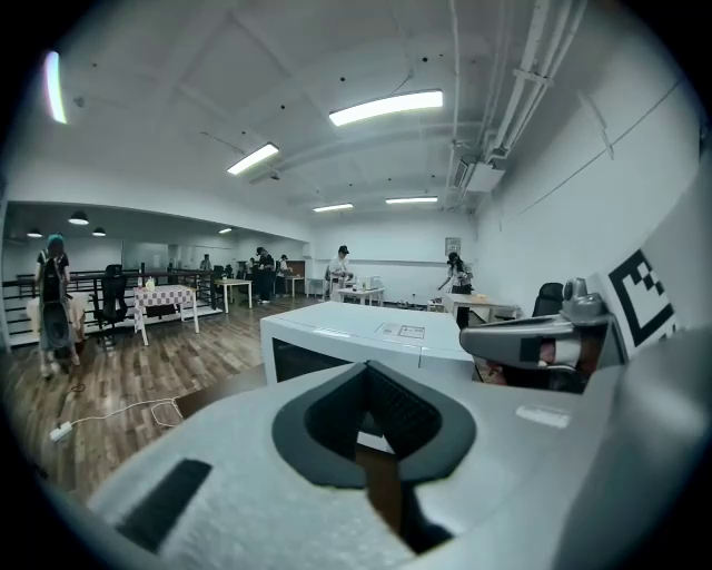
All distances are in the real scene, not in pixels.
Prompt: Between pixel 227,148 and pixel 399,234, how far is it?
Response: roughly 4.88m

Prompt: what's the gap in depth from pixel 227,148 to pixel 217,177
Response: roughly 0.44m

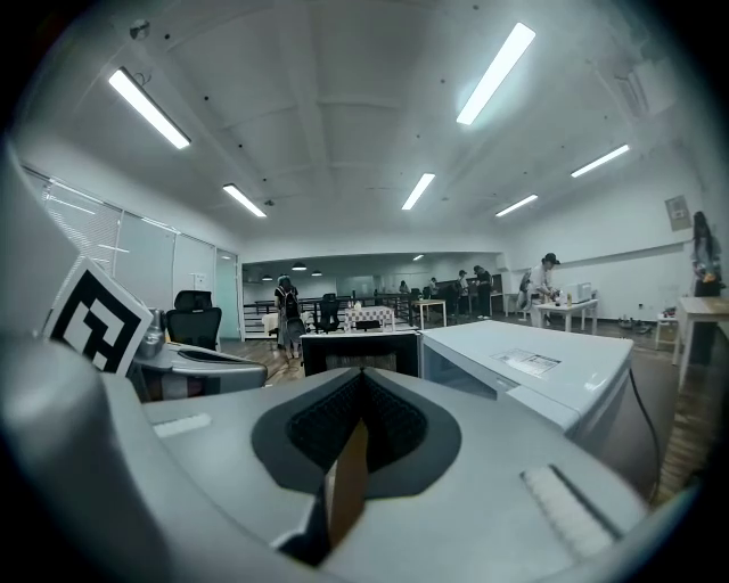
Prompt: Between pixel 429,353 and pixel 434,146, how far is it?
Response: roughly 3.46m

